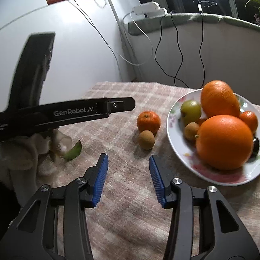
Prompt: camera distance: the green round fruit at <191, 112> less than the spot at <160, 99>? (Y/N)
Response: Y

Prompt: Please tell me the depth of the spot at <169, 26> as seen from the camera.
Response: Maybe 33.9 cm.

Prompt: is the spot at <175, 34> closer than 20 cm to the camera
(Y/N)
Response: N

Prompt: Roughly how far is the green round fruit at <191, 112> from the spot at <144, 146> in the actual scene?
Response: Close to 8.6 cm.

